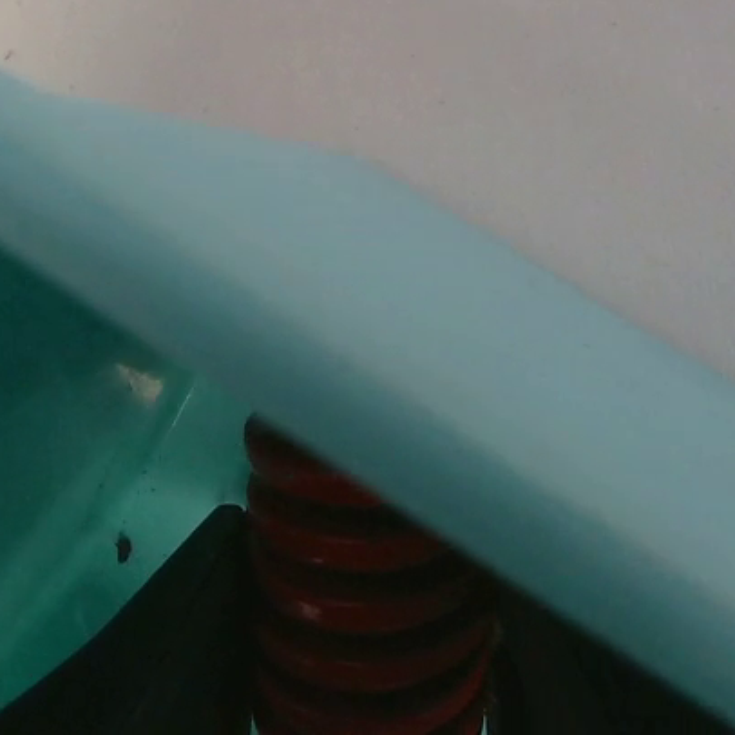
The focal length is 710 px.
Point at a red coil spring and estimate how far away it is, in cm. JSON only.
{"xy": [361, 609], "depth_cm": 7.7}
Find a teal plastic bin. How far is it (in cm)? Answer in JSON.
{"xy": [496, 411], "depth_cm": 9.6}
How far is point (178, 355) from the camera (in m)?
0.102
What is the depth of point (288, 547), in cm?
8.0
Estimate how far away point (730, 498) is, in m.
0.095
